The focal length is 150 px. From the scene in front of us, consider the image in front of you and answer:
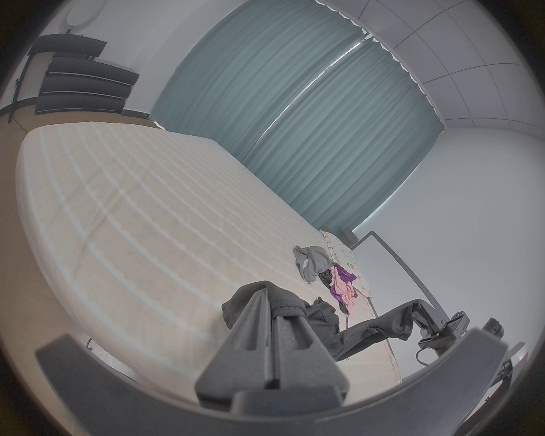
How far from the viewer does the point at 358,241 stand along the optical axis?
1.608 m

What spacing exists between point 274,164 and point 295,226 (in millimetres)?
879

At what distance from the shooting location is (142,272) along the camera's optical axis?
0.214 metres

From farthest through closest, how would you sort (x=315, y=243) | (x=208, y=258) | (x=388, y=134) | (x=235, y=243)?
(x=388, y=134) > (x=315, y=243) > (x=235, y=243) > (x=208, y=258)

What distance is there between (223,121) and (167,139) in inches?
44.66

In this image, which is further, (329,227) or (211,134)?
(329,227)

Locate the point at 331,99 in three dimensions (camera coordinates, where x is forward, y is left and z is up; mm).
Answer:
(1297, -668, 1330)

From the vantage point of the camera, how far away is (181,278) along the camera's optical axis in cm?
27.2

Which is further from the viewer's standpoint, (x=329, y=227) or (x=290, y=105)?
(x=329, y=227)

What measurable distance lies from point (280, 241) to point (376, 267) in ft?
3.646

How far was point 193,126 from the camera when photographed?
1550mm

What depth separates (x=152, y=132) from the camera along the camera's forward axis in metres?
0.568

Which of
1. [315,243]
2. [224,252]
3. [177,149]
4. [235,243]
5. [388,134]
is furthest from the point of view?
[388,134]

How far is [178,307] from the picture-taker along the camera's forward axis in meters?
0.223

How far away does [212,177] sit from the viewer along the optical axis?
0.711 m

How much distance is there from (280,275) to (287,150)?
1.453m

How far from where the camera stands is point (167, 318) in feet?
0.633

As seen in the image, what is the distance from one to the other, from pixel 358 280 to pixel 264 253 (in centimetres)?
93.0

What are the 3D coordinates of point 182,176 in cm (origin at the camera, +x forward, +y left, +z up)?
(52.7, 36.2, 16.9)

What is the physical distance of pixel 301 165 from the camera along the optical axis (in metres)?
1.635

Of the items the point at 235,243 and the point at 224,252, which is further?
the point at 235,243

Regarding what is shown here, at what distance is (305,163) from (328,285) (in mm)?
1339

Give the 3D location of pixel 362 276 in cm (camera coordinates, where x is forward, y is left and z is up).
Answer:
(107.1, -76.2, -49.3)
